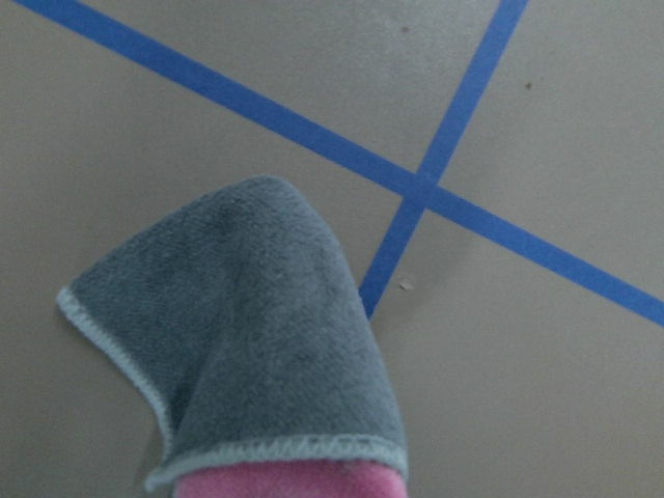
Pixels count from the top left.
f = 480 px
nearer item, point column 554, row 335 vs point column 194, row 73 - point column 194, row 73
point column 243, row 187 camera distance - 6.9 in
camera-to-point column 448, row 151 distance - 7.6 in
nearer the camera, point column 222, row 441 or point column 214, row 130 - point column 222, row 441
